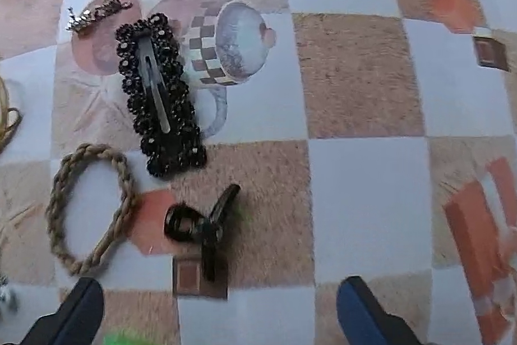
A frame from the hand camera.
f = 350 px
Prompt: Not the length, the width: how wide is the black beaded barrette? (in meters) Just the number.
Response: 0.03

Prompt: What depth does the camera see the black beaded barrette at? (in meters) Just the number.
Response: 0.15

